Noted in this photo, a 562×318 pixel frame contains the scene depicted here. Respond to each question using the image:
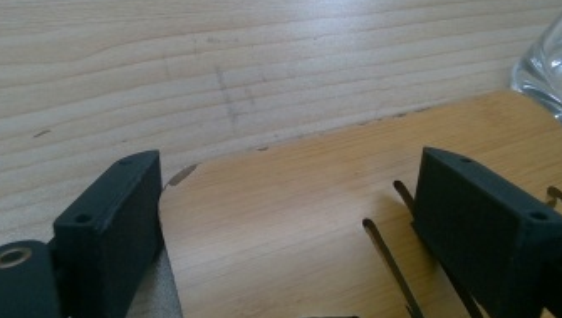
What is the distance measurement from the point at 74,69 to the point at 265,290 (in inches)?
4.08

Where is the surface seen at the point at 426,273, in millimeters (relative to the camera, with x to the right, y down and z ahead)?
(34, 27, 88)

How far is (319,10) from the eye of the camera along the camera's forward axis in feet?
0.543

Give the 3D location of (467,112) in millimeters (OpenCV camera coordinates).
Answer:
(59, -15, 120)

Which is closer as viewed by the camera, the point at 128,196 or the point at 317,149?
the point at 128,196

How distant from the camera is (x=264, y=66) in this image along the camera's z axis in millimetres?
142

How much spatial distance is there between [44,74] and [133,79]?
0.031 metres

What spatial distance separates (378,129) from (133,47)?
0.095m

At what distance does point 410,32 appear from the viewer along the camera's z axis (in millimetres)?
169

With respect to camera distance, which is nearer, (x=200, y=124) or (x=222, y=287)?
(x=222, y=287)

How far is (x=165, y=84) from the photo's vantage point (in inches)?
5.07

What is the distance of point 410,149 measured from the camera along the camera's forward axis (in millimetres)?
106

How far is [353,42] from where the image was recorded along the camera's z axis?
0.158m

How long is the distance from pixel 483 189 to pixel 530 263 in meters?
0.014

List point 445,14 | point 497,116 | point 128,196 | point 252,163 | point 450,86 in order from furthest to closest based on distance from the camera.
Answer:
point 445,14 > point 450,86 > point 497,116 > point 252,163 > point 128,196

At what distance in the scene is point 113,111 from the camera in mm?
119

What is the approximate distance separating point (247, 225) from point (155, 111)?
0.059m

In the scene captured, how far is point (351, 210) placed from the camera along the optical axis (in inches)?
3.69

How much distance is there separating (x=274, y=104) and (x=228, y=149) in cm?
2.6

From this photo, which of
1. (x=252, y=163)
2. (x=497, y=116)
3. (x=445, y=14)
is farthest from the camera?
(x=445, y=14)

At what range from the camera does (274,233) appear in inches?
3.45

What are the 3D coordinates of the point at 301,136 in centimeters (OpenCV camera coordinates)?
(0.7, -0.8, 12.8)

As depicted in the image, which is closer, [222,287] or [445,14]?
[222,287]
